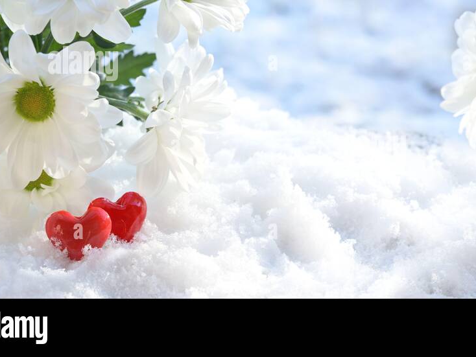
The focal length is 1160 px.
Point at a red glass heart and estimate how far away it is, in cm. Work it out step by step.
Location: (78, 230)
Endpoints: (47, 235), (109, 227)
Apparent size = √((109 - 47)² + (235 - 227)²) = 63 px
Physical size ≈ 2.1 cm
Distance from the camera = focal length × physical size / apparent size = 1160 × 2.1 / 63 = 38.7 cm
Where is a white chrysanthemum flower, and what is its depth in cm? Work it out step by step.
Location: (178, 118)
Endpoints: (156, 194), (198, 45)
Apparent size = √((198 - 156)² + (194 - 45)²) = 155 px
Physical size ≈ 5.3 cm
Distance from the camera = focal length × physical size / apparent size = 1160 × 5.3 / 155 = 39.7 cm
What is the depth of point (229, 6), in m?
0.394
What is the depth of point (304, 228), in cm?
42.7
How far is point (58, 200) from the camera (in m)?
0.393
